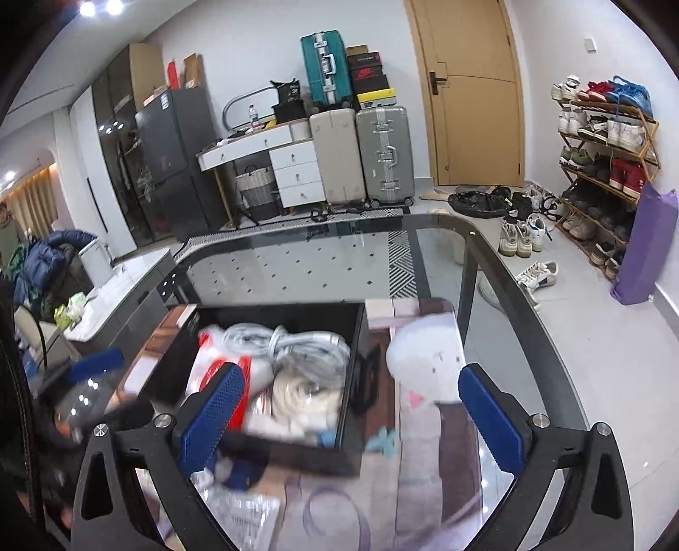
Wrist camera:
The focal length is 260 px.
the point at (304, 126) camera depth - 5.0 ft
the point at (334, 101) camera depth - 4.6 ft
the point at (510, 331) camera depth - 0.9 ft
the point at (331, 149) camera depth - 5.2 ft
the point at (411, 180) camera depth - 5.4 ft
the point at (478, 390) camera depth - 0.3 ft
camera range to the point at (518, 227) - 3.6 ft
dist the point at (518, 227) to the point at (478, 390) - 4.3 ft
